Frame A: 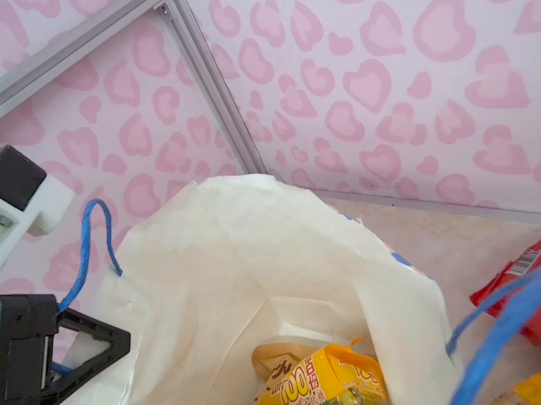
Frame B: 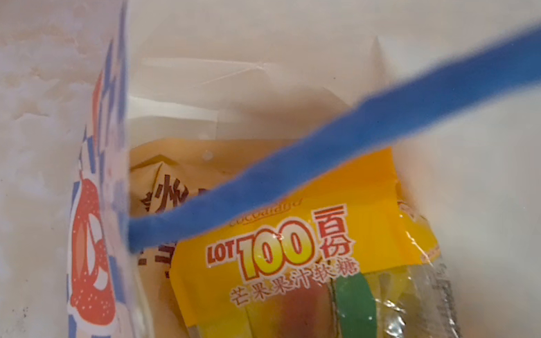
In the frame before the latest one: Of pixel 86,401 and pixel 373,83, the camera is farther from pixel 373,83.
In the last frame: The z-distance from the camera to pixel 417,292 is 6.7 inches.
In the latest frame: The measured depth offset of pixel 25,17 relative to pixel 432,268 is 6.6 inches.
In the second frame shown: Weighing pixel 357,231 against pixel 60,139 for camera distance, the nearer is pixel 357,231.
